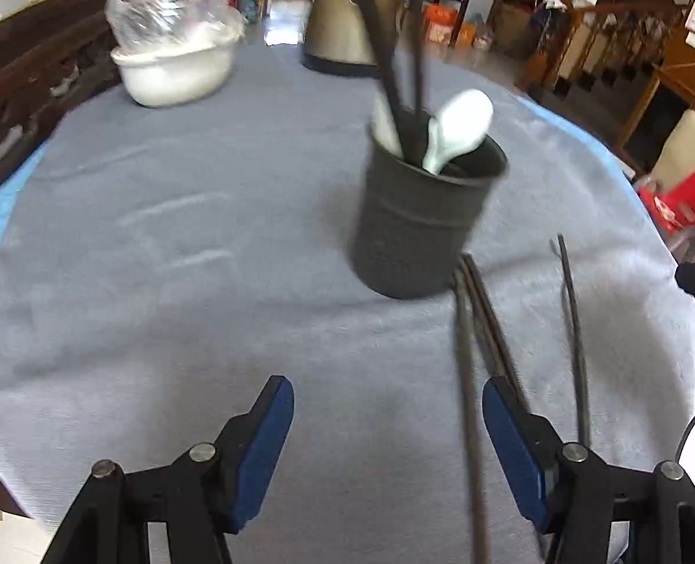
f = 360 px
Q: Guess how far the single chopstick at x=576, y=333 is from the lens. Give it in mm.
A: 232
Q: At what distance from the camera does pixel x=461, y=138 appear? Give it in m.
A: 0.189
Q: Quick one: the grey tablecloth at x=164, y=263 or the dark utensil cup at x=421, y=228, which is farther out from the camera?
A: grey tablecloth
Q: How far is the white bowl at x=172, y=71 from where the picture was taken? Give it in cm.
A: 33.8
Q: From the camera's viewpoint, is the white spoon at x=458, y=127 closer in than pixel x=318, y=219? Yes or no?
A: yes
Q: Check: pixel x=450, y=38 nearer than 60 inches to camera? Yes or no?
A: no
